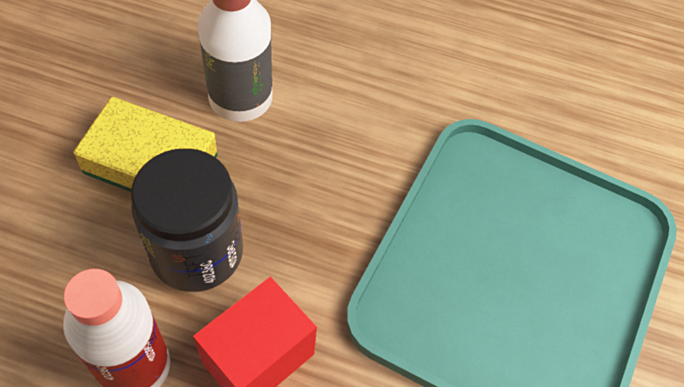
<question>Of the jar located at (188, 218) and the sponge located at (134, 142), which is a longer way from the camera? Format: JSON</question>
<answer>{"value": "sponge"}</answer>
<question>Between the sponge located at (134, 142) and the jar located at (188, 218), how far is it, in inches? Format: JSON</question>
<answer>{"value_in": 5.4}</answer>
<question>Of the two, the bottle located at (115, 335) and the point at (525, 354), which is closest to the camera? Format: JSON</question>
<answer>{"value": "bottle located at (115, 335)"}</answer>
